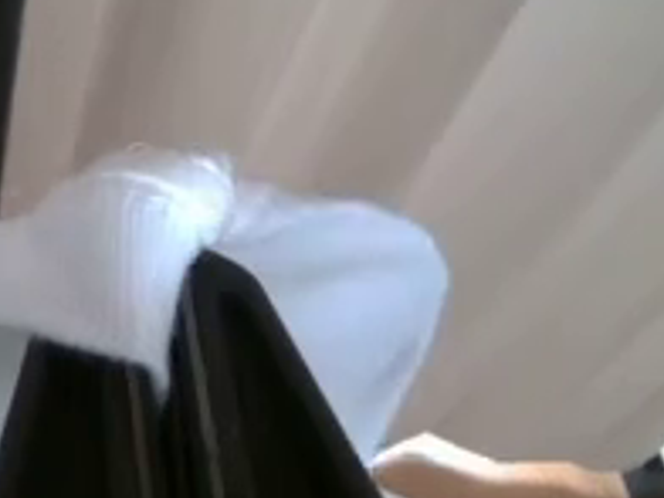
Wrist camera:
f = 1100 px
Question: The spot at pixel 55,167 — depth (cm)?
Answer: 94.0

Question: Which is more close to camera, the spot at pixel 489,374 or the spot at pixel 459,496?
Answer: spot at pixel 489,374

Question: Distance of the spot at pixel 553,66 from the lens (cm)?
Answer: 91.3

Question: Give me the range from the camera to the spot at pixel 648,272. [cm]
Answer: 123.3

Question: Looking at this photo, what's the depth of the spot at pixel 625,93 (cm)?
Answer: 95.8

